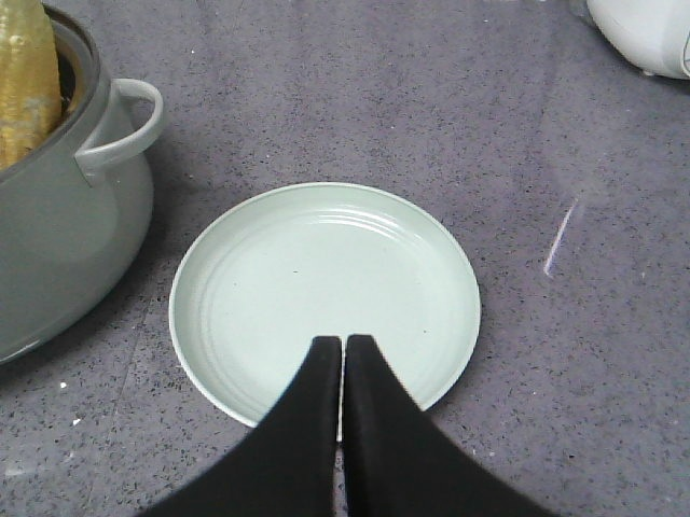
Which direction, left or right, do you sweep the corn to get it farther from the gripper, as the camera sees it?
A) right
B) left
=> B) left
From the camera's view, does the corn add to the count of things on the gripper's left side?
A) no
B) yes
=> B) yes
